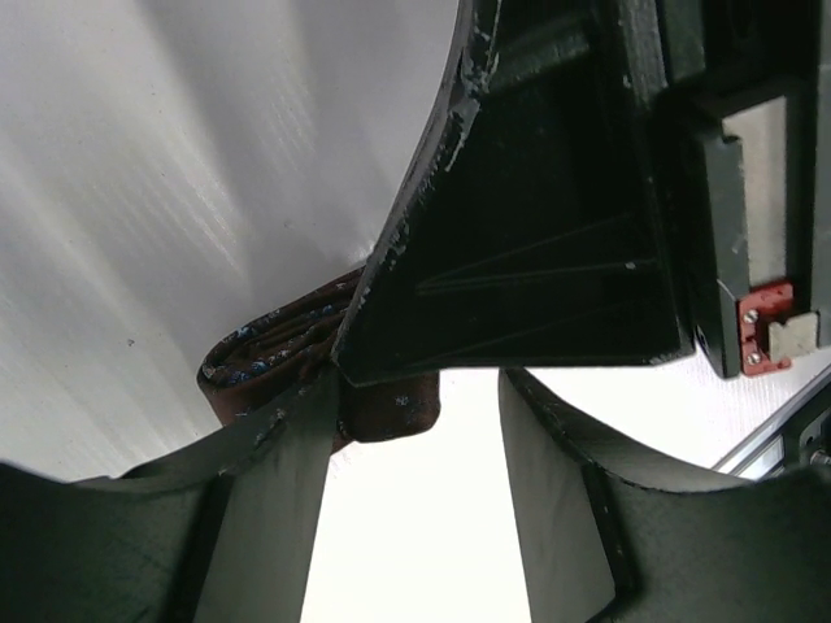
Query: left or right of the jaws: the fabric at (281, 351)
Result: left
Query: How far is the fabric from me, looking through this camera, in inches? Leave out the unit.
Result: 5.4
